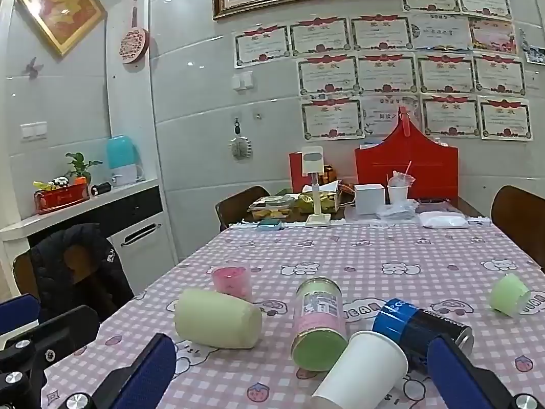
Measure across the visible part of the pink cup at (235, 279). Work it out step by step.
Physical span ≈ 6.6 cm
Edge pixels: (211, 273), (250, 283)
Apparent span = √((250 - 211)² + (283 - 273)²) = 40 px
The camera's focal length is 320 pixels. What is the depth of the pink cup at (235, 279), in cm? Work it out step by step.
Distance = focal length · physical span / apparent span = 320 · 6.6 / 40 = 52.8 cm
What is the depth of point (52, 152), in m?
1.170
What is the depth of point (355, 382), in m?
0.269
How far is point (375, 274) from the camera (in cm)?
60.1
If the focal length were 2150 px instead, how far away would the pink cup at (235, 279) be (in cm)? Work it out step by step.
Distance = focal length · physical span / apparent span = 2150 · 6.6 / 40 = 354.8 cm
